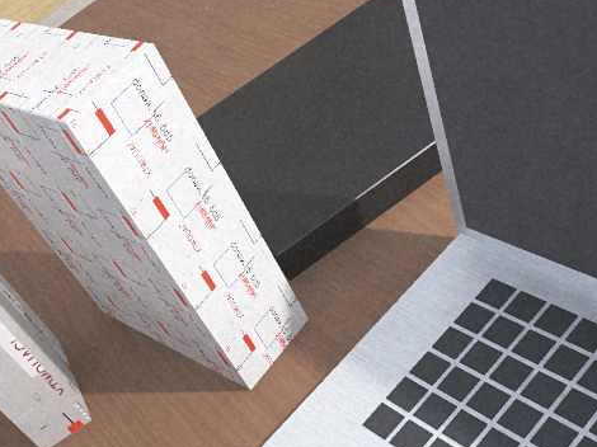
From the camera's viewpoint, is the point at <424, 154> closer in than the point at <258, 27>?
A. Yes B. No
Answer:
A
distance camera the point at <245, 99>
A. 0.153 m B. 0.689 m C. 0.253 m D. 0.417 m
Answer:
B
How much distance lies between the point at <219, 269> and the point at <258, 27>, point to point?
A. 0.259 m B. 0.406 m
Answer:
B
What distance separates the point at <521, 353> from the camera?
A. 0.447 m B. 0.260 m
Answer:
A
